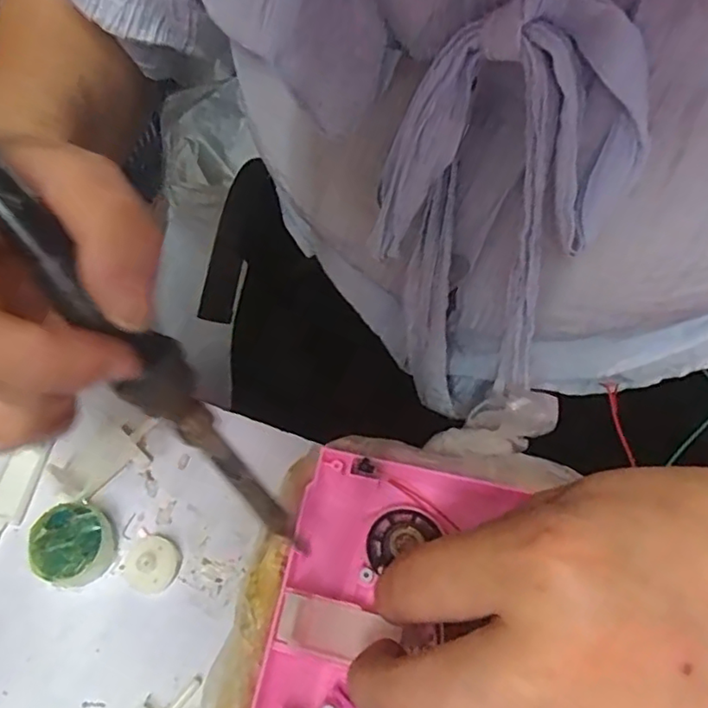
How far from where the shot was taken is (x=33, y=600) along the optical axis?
9.44 inches

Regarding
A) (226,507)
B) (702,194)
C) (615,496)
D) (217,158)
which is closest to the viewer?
(615,496)

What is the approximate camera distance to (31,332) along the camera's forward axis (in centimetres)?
13.4

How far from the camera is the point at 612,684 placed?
137 mm

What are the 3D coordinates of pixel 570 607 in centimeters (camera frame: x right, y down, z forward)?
(4.9, 5.8, 14.3)

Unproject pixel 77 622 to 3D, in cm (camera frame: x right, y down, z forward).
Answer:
(-11.6, 11.2, 23.7)

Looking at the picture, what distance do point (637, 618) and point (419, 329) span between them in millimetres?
165

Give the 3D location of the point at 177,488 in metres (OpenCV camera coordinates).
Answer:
(-0.083, 0.063, 0.267)

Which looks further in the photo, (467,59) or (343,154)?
(343,154)

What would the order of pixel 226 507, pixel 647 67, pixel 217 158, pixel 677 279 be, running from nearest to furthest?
1. pixel 647 67
2. pixel 677 279
3. pixel 226 507
4. pixel 217 158

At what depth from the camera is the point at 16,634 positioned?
0.764ft

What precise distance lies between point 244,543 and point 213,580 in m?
0.020

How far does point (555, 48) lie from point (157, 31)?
0.199m

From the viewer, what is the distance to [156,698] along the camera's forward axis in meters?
0.223

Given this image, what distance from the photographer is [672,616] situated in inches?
5.63

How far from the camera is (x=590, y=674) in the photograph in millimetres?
137

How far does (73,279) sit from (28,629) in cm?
17.0

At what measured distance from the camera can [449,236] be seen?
0.243 metres

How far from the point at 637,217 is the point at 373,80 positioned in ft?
0.347

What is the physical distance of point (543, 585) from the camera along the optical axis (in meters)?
0.147

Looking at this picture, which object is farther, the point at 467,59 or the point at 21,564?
the point at 21,564

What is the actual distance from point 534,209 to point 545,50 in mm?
51
